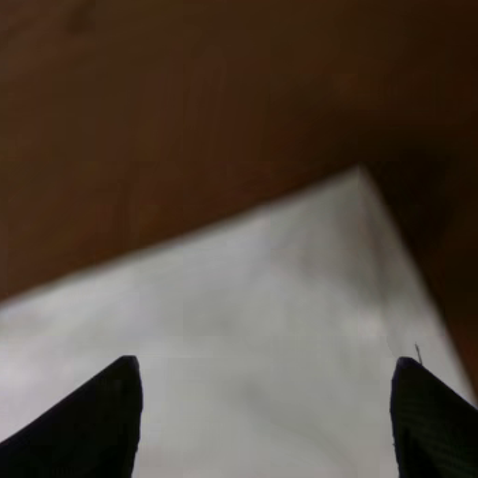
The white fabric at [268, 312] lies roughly five inches from the fingertips.
